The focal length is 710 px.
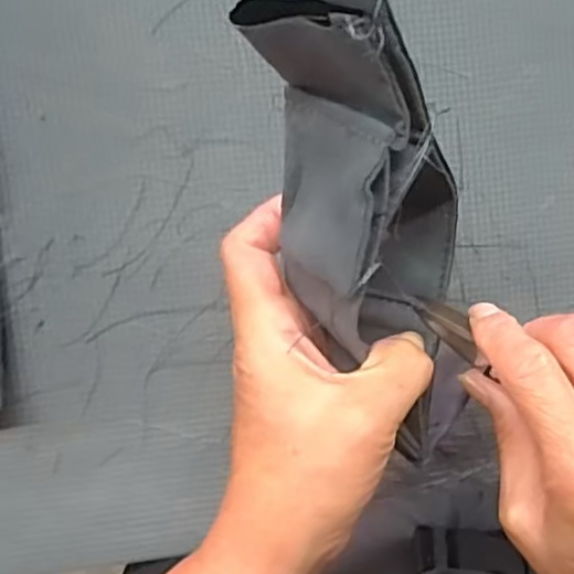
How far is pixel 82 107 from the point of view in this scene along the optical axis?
34.9 cm

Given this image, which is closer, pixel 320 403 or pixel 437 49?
pixel 320 403

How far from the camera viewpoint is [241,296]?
245mm

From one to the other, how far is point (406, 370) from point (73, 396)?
0.20 m

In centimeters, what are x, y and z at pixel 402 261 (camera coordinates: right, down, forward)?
(4.1, -0.9, 24.7)

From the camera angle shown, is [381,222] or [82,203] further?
[82,203]

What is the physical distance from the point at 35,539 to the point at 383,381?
0.752 ft

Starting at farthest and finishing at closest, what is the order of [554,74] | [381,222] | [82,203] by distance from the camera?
[82,203], [554,74], [381,222]

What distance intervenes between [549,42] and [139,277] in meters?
0.22

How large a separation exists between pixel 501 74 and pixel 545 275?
0.10 metres

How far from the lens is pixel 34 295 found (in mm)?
361

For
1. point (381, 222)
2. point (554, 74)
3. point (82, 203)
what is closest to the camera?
point (381, 222)

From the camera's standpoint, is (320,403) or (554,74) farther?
(554,74)

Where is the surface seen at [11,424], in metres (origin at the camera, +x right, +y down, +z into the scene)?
(-0.124, 0.065, 0.373)

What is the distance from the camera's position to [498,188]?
330mm

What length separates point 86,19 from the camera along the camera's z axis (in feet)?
1.13

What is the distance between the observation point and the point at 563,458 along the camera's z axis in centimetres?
19.0

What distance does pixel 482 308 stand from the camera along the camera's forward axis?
23.7 cm

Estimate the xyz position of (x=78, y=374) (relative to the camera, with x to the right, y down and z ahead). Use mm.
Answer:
(-92, 41, 362)

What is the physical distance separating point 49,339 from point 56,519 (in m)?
0.09

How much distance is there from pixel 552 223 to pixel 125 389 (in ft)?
0.71

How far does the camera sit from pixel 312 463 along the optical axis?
0.715ft

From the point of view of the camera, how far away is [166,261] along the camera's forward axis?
351mm
